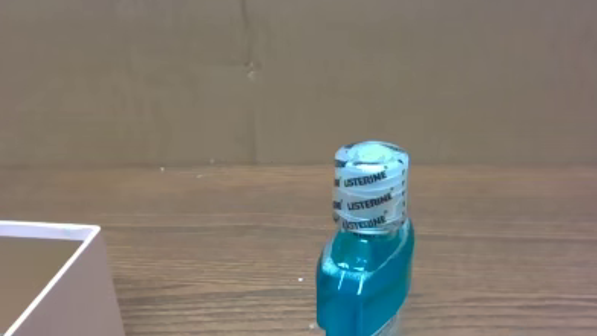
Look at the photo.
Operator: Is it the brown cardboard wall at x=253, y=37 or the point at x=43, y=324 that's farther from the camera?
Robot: brown cardboard wall at x=253, y=37
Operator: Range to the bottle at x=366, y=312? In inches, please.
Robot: 8.3
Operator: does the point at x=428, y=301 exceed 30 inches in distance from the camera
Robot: No.
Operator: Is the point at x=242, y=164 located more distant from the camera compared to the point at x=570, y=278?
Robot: Yes.
